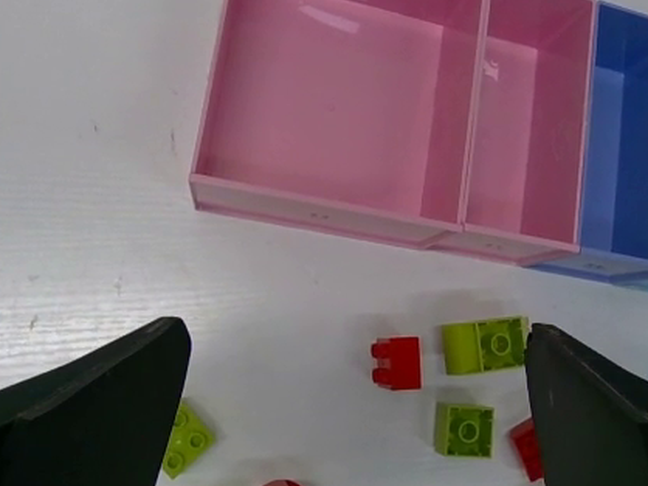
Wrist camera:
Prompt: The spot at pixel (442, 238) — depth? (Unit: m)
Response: Its depth is about 0.37 m.

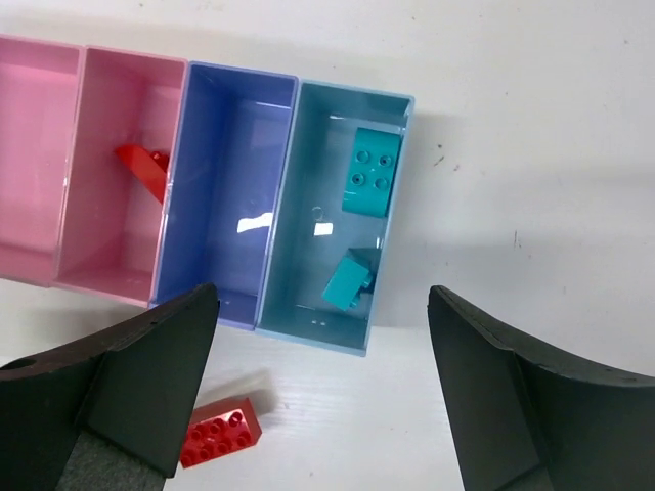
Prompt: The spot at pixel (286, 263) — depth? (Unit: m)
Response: Its depth is about 0.31 m.

